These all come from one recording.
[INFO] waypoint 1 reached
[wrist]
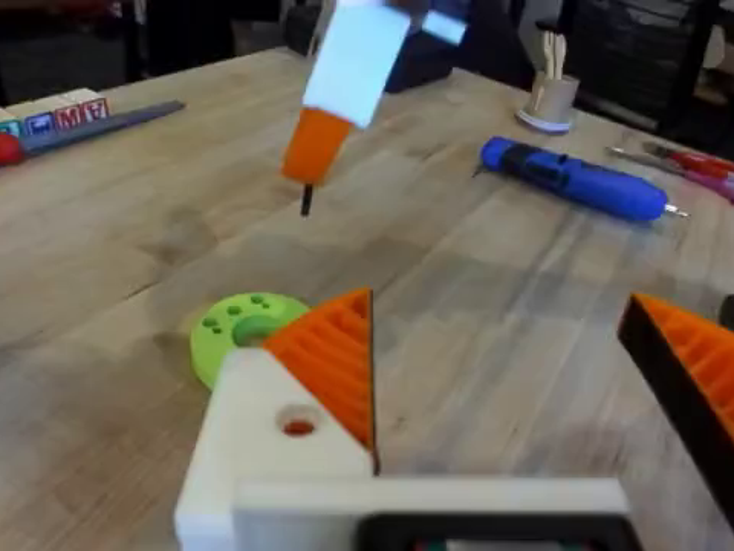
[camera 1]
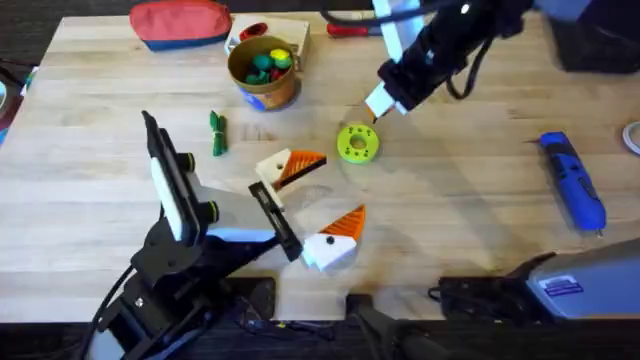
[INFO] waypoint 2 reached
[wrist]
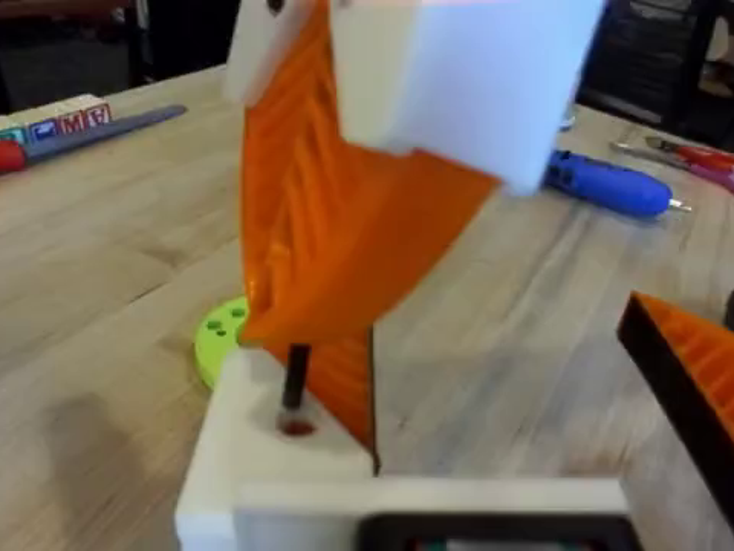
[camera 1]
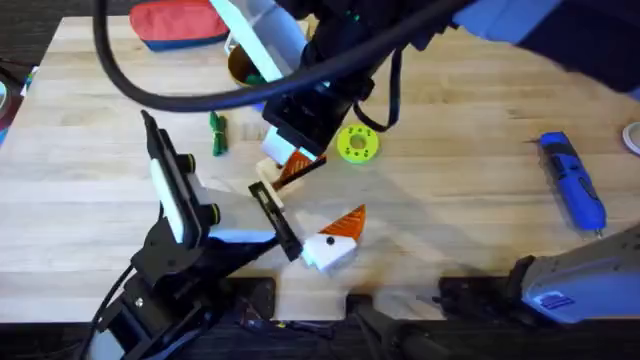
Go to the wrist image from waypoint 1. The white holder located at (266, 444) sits 11 centimeters from the camera.
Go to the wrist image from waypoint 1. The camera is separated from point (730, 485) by 12 centimeters.
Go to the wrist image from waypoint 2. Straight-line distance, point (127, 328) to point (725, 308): 49 centimeters.
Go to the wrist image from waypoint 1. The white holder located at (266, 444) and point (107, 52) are 332 centimeters apart.
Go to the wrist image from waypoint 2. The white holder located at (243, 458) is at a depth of 12 centimeters.
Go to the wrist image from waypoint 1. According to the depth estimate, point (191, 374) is 36 centimeters from the camera.
